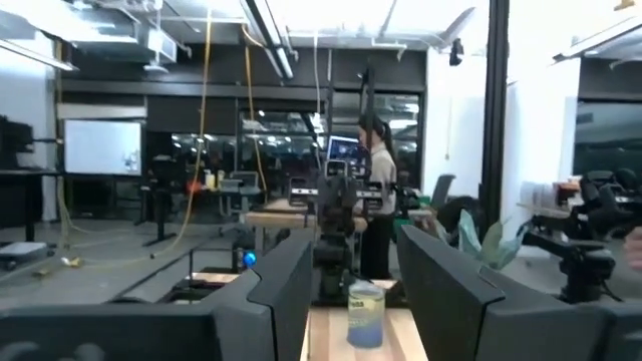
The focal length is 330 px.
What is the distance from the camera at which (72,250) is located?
4072 millimetres

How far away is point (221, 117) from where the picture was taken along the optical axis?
5.028 metres

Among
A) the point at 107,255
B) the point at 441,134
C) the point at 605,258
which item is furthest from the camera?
the point at 441,134

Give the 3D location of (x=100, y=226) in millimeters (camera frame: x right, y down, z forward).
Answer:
(-3520, 653, 5071)

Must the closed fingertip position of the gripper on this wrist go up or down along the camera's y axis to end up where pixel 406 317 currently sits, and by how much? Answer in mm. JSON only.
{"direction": "down", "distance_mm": 267}

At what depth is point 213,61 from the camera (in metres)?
5.068

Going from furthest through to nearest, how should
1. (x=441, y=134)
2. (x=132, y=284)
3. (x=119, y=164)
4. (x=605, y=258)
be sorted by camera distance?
1. (x=441, y=134)
2. (x=119, y=164)
3. (x=132, y=284)
4. (x=605, y=258)

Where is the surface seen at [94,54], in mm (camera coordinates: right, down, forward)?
(-3493, -1981, 4891)

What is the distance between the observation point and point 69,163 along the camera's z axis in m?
4.265

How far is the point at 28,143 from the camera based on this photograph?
12.573 feet

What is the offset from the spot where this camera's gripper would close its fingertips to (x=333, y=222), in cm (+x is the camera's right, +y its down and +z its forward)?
(0.9, 5.9, 56.6)

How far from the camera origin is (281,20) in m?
4.396

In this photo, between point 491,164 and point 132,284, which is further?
point 132,284

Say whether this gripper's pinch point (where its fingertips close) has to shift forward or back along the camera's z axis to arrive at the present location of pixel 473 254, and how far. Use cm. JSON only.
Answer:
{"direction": "forward", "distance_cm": 50.5}

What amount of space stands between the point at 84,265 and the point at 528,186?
16.833 ft

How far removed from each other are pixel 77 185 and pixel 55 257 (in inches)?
60.74

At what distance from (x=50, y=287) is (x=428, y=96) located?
16.666 ft

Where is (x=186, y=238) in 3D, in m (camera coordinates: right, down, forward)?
(-2.045, 0.792, 4.794)

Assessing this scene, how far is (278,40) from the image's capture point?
4.376 meters

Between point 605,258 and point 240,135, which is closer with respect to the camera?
point 605,258

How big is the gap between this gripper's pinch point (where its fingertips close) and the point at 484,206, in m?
0.731

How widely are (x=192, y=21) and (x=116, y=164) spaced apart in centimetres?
222.0

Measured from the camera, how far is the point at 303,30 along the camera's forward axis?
4.765m

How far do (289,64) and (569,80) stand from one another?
12.249 feet

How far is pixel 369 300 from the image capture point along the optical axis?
56.9cm

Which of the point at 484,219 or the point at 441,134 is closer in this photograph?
the point at 484,219

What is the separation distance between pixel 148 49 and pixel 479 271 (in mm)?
5475
